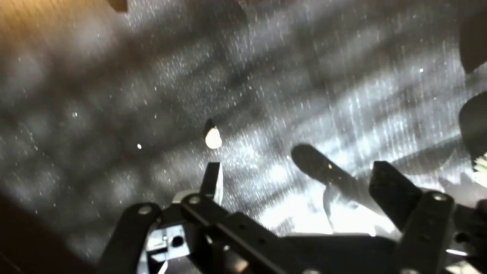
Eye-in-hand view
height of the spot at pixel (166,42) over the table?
0.0 cm

